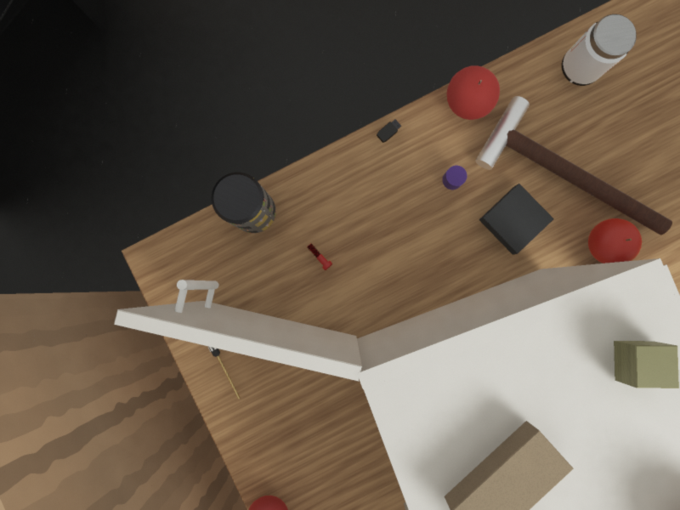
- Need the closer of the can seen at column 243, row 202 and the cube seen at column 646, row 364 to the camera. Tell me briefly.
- Pretty sure it's the cube.
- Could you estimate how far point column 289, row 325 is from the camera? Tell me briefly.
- 66.6cm, roughly.
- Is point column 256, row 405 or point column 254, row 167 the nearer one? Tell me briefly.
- point column 256, row 405
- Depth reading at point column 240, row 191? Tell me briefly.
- I'd say 63.5cm.
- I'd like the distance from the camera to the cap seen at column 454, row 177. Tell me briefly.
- The cap seen at column 454, row 177 sits about 72.6cm away.
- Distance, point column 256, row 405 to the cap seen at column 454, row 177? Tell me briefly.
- Straight line: 43.9cm.
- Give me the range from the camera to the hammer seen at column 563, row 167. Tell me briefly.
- Depth: 72.9cm.
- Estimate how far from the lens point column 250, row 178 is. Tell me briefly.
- Close to 63.7cm.
